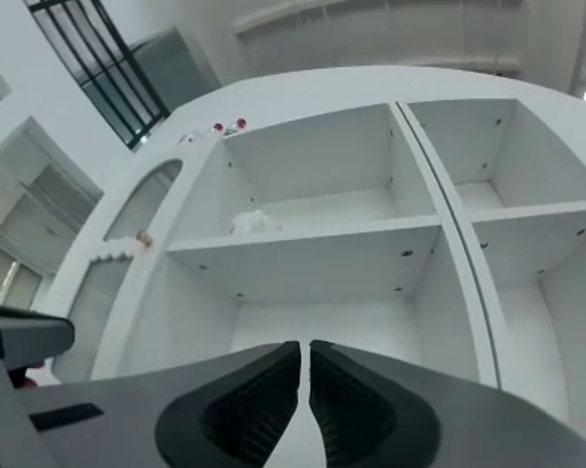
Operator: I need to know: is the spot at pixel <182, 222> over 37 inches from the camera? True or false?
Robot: false
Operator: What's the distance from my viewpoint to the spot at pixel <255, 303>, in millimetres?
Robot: around 508 millimetres
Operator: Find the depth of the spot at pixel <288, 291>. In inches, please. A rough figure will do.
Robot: around 17 inches
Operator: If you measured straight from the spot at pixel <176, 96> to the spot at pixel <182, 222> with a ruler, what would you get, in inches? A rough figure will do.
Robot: around 179 inches
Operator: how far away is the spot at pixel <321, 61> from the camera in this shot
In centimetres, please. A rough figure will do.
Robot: around 378 centimetres
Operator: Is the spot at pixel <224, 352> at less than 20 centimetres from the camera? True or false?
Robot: false
